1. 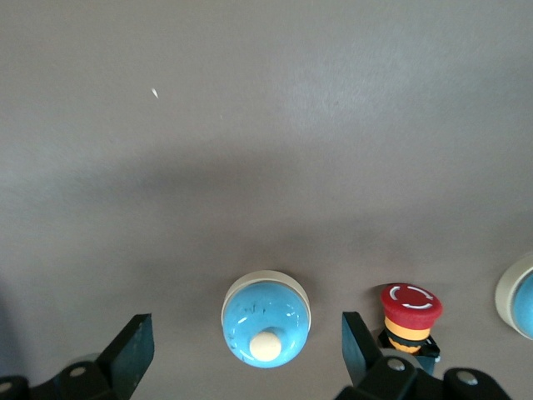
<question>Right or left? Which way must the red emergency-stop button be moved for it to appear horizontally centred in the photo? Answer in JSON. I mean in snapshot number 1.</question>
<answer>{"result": "left"}</answer>
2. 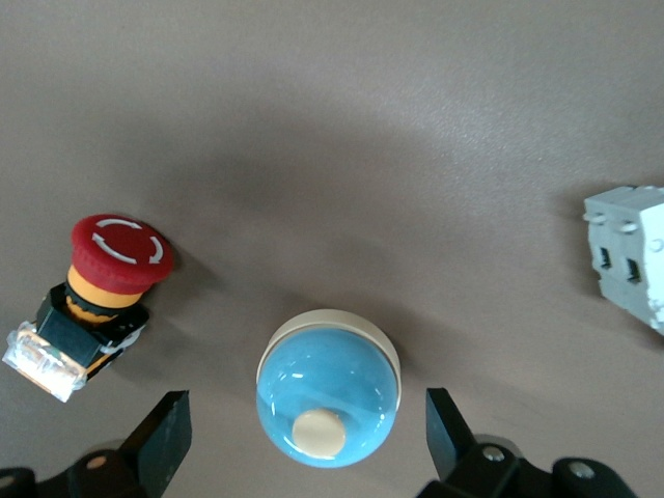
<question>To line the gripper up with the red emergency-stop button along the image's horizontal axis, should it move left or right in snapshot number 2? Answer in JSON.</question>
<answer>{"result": "left"}</answer>
